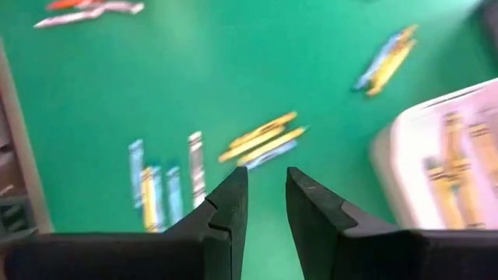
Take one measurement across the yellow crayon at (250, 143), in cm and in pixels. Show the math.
True size: about 8.6 cm
Edges: (219, 159), (284, 128)
Size in the image = sqrt((284 - 219)^2 + (159 - 128)^2) = 72 px
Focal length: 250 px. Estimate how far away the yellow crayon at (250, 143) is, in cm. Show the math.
Depth = focal length * true size / size in the image = 250 * 8.6 / 72 = 29.9 cm
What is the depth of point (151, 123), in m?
0.321
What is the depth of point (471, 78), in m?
0.284
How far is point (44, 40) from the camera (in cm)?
35.8
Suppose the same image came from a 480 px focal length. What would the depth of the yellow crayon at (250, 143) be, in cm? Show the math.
Depth = focal length * true size / size in the image = 480 * 8.6 / 72 = 57.3 cm
